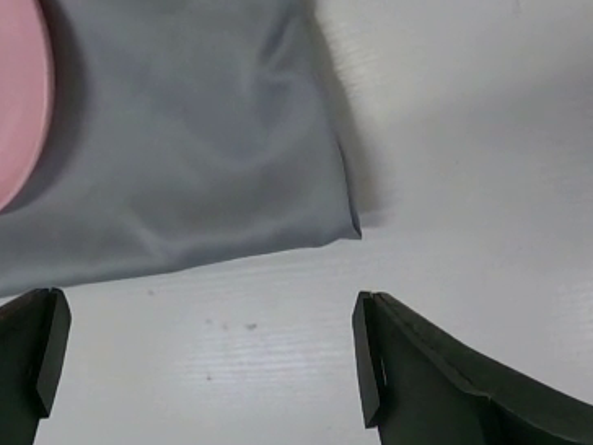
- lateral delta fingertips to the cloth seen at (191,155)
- 0.018 metres to the left
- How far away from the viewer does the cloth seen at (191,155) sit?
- Approximately 0.345 metres
